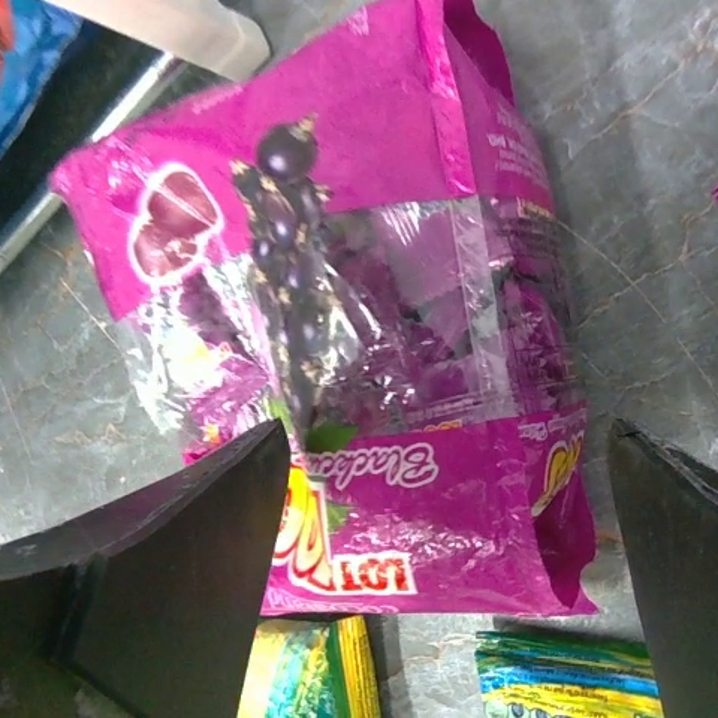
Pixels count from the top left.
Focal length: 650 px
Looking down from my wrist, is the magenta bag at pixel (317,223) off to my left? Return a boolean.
True
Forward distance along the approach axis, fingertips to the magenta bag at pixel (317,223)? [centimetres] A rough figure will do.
About 4 cm.
